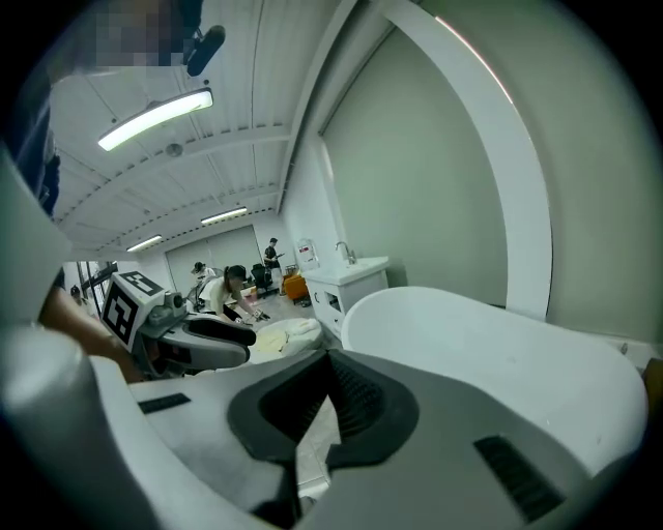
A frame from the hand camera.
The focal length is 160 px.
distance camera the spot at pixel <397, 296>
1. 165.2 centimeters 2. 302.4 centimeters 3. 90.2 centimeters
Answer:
3
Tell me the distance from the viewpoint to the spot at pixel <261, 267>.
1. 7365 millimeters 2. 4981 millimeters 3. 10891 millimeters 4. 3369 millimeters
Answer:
2
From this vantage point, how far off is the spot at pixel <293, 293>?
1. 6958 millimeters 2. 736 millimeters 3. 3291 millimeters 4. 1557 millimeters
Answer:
3
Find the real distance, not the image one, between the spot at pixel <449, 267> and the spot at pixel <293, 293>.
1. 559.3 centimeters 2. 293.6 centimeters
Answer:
2
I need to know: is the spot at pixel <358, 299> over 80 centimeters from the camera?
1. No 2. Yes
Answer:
2
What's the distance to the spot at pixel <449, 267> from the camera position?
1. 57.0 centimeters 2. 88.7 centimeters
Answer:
2
